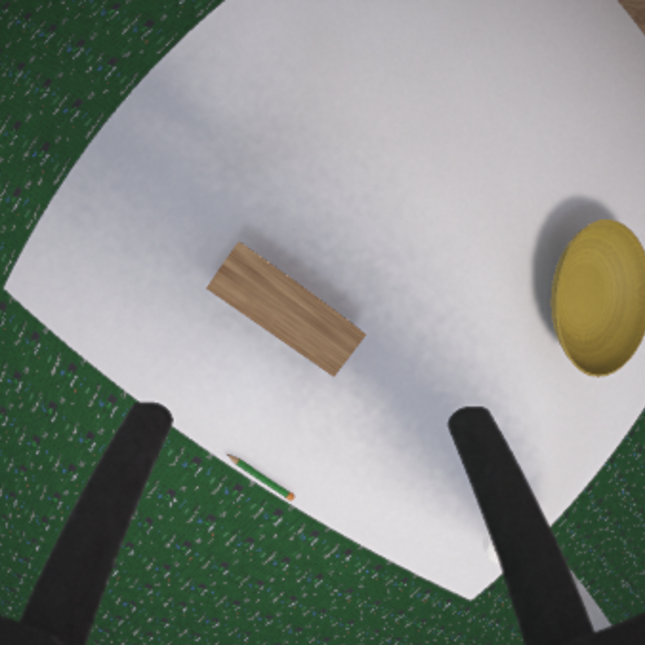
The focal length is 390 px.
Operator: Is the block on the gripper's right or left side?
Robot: left
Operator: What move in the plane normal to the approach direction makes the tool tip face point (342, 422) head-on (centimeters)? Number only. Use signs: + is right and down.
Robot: 3.1, 17.8
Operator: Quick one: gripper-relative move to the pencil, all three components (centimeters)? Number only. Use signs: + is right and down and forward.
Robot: -4.9, 22.8, 19.1
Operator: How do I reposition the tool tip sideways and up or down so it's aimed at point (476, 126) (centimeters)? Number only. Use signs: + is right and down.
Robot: 16.3, -11.4
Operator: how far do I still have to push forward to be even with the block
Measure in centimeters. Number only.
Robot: 20.2
